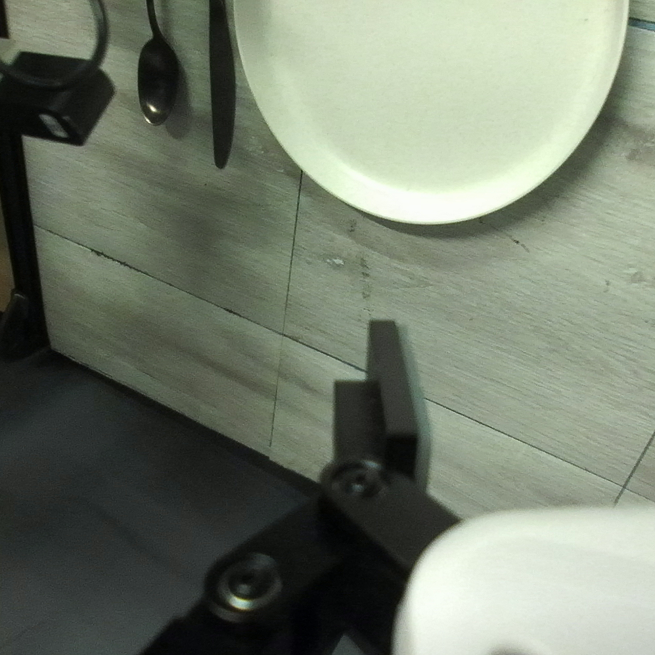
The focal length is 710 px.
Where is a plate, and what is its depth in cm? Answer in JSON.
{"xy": [443, 93], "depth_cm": 46.0}
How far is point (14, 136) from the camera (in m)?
0.680
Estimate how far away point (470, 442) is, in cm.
60.2
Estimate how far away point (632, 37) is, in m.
0.395
